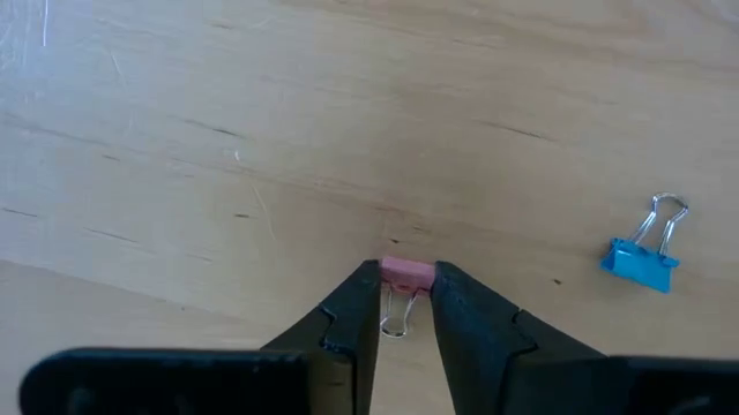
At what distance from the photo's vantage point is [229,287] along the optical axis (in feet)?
0.380

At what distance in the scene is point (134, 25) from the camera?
4.09 inches

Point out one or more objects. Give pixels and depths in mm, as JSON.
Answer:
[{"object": "small pink binder clip", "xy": [405, 274], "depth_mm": 106}, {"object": "blue binder clip", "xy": [642, 256], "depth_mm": 96}]

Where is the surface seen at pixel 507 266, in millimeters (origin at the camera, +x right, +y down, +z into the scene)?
(37, 15, 103)

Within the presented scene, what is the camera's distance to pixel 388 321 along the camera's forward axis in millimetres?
111

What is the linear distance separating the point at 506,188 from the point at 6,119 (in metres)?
0.151

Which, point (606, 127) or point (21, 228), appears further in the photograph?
point (21, 228)

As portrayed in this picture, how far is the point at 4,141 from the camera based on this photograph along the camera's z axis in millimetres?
116

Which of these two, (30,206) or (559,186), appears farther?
(30,206)

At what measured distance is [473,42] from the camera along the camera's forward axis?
94mm

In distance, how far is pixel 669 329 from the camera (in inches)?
3.96

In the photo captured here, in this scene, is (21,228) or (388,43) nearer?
(388,43)

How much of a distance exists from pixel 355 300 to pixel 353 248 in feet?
0.106

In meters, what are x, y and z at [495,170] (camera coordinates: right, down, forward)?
(0.033, -0.011, 0.099)

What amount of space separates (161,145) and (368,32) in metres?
0.068

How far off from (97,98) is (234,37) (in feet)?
0.153

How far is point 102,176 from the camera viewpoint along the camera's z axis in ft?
0.374

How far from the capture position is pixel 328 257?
110mm
